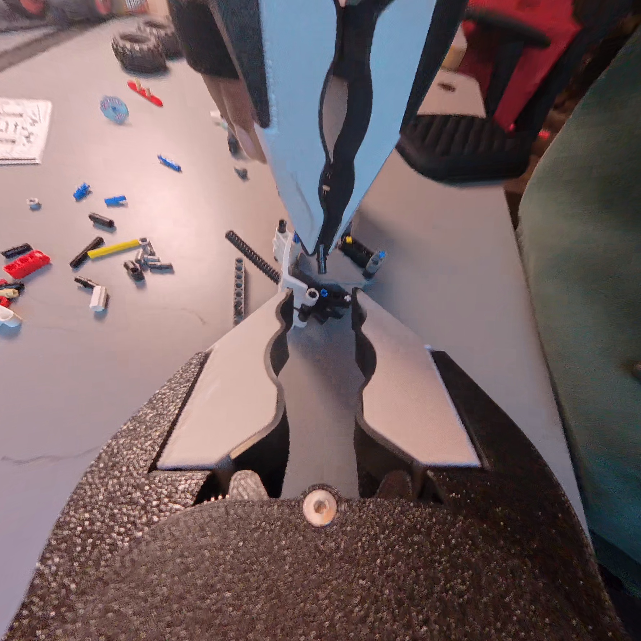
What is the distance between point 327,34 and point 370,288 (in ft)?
0.548

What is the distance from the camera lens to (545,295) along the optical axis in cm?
23.3

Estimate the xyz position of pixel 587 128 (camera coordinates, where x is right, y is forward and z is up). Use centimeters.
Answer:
(21.3, 22.6, 15.3)

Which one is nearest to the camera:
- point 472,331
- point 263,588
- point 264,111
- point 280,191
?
point 263,588

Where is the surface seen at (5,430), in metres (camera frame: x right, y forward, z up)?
(-0.163, 0.155, -0.058)

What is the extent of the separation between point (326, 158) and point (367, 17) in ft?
0.141

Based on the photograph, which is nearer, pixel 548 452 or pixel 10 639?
pixel 10 639

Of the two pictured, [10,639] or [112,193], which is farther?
[112,193]

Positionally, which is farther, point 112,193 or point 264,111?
point 112,193

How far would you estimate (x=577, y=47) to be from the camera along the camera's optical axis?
2.467 feet

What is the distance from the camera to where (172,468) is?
0.207 feet

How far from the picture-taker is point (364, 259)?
0.194 m

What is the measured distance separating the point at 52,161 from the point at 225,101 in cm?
24.9

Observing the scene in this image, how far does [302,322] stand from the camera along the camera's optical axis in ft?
0.657

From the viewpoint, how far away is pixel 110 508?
0.056m

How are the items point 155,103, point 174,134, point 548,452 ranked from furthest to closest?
point 155,103 → point 174,134 → point 548,452

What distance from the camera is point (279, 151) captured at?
0.110 meters

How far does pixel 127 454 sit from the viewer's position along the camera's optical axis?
6.5 centimetres

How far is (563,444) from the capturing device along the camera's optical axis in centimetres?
19.2

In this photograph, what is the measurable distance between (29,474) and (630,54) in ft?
1.487

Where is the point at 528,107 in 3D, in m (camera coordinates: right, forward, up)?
(0.648, 0.887, 0.657)

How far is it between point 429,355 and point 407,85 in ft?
0.347

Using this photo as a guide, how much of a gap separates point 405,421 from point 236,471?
0.136 feet
